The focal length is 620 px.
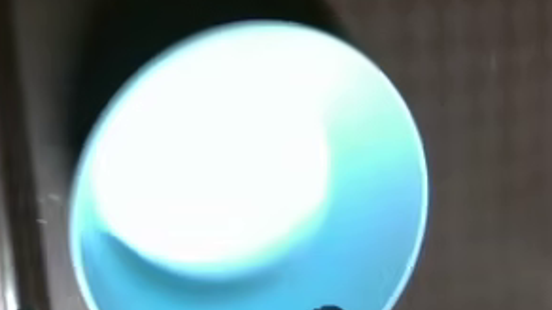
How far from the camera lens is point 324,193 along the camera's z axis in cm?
24.8

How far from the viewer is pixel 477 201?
0.294 m

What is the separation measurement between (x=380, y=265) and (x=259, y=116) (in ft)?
0.223

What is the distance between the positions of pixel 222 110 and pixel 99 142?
64 mm

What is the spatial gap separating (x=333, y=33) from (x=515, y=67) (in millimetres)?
92

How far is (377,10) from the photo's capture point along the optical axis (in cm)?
25.5

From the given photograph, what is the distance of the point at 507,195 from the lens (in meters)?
0.301

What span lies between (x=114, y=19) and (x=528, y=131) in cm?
19.4

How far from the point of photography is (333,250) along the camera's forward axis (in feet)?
0.789

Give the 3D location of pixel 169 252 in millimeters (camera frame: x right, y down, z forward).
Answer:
(-41, 37, 233)

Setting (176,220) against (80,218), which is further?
(176,220)

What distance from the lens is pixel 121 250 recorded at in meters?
0.221

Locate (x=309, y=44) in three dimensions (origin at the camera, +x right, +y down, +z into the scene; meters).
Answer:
(0.010, -0.035, 0.196)

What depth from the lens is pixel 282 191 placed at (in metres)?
0.248

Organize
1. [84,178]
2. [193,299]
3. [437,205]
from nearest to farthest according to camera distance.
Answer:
[84,178], [193,299], [437,205]

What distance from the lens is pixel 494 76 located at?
0.937ft

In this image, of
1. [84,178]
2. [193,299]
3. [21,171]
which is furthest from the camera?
[193,299]

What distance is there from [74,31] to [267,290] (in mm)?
121

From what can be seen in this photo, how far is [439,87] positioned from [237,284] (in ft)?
0.392

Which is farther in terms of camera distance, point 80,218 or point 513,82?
point 513,82

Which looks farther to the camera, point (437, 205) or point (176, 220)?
point (437, 205)

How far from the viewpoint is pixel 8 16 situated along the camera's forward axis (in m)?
0.194

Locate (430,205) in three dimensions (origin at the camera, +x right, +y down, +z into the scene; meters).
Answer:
(0.065, 0.021, 0.284)
